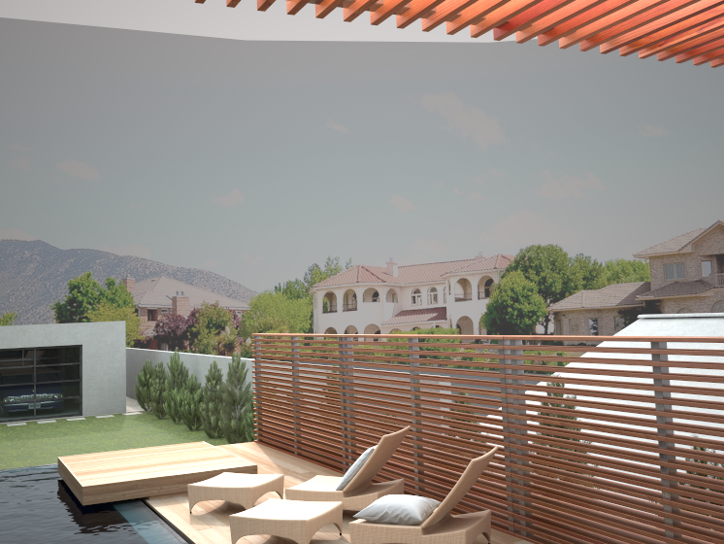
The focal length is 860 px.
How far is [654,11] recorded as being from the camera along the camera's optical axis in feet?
10.6

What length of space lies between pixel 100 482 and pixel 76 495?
1.65 feet

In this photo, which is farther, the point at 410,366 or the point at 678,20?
the point at 410,366

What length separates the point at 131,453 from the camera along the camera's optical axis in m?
12.0

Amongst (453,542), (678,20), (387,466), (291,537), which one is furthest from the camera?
(387,466)

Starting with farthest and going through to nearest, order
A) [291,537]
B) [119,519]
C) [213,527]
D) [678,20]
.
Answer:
[119,519]
[213,527]
[291,537]
[678,20]

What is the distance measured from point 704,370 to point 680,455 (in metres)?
9.12

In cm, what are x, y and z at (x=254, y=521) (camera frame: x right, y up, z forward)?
(-92, -214, 759)

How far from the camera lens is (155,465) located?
10.9 meters

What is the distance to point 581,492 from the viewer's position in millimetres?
6793

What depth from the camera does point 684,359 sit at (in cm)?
1505

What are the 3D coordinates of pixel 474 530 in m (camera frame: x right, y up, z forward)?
(0.90, -2.06, 6.98)

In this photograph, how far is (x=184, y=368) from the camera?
2302 cm

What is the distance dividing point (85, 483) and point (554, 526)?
5426mm

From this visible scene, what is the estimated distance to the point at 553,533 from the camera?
7239 mm

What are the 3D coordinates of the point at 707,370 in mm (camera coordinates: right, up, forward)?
(5725, -1630, 14193)

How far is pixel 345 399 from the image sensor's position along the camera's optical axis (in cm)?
1107

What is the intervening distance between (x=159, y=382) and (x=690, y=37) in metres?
22.2

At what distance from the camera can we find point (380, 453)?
8.49 metres

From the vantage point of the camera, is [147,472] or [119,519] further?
[147,472]

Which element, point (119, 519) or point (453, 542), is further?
point (119, 519)

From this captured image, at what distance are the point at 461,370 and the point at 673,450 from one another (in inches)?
111

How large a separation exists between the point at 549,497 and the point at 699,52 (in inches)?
184
